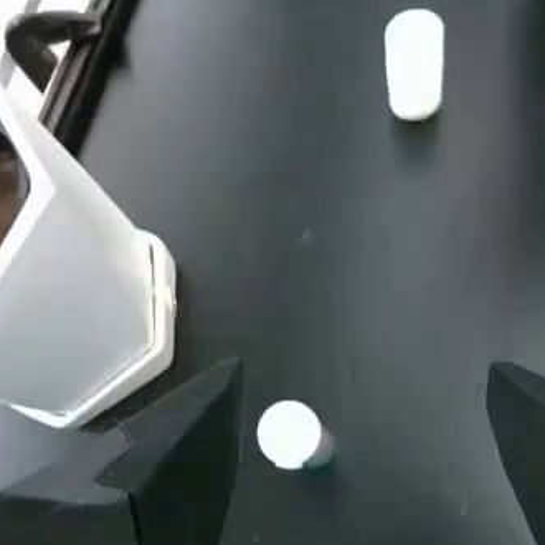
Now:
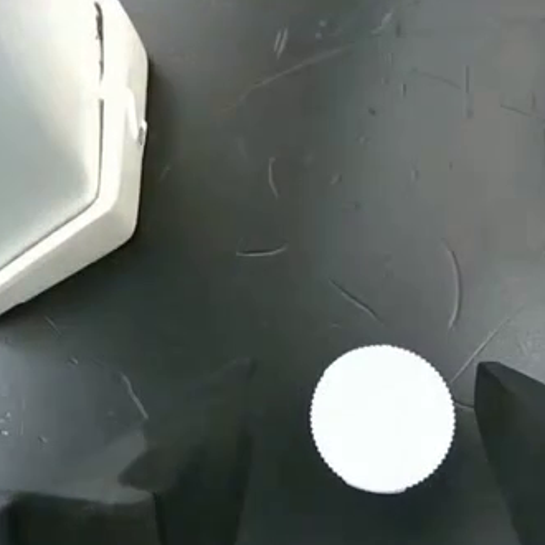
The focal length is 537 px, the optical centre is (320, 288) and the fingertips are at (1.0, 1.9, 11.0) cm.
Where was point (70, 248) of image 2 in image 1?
[138, 374]
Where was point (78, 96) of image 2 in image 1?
[143, 295]
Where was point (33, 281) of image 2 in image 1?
[118, 394]
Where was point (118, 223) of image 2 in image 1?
[163, 358]
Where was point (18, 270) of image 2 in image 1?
[111, 388]
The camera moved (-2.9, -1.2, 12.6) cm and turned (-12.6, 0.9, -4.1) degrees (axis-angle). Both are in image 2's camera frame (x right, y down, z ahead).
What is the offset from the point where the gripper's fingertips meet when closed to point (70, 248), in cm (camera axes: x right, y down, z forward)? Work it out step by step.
In image 1: (138, 374)
Lens distortion: small
Corrected for the turn = (138, 374) rotated by (12.6, -0.9, 4.1) degrees = (129, 242)
Parallax in x = 129 - 70 = 59 px
Pixels from centre = 129 - 320 = -191 px
Depth = (focal length · move right - pixels from centre · move ahead) / parallax = (537 · (-2.9) - (-191) · 12.6) / 59 = (-1557.3 - (-2406.6)) / 59 = 849.3 / 59 = 14.4 cm
Right of the camera = (x - centre x) · depth / focal length = (70 - 320) · 14.4 / 537 = -6.7 cm
Down from the camera = (y - centre y) · depth / focal length = (248 - 288) · 14.4 / 537 = -1.1 cm
Offset = (right, down, depth) - fingertips = (-6.7, -1.1, 14.4) - (1.0, 1.9, 11.0) = (-7.7, -3.0, 3.4) cm
Between the fingers? no
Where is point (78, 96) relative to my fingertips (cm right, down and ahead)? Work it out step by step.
In image 1: (143, 295)
Lens distortion: small
Corrected for the turn = (143, 295) rotated by (12.6, -0.9, 4.1) degrees = (133, 162)
Parallax in y = 162 - 96 = 66 px
Pixels from centre = 162 - 288 = -126 px
Depth = (focal length · move down - pixels from centre · move ahead) / parallax = (537 · (-1.2) - (-126) · 12.6) / 66 = (-644.4 - (-1587.6)) / 66 = 943.2 / 66 = 14.3 cm
Right of the camera = (x - centre x) · depth / focal length = (78 - 320) · 14.3 / 537 = -6.4 cm
Down from the camera = (y - centre y) · depth / focal length = (96 - 288) · 14.3 / 537 = -5.1 cm
Offset = (right, down, depth) - fingertips = (-6.4, -5.1, 14.3) - (1.0, 1.9, 11.0) = (-7.4, -7.0, 3.3) cm
Between the fingers? no
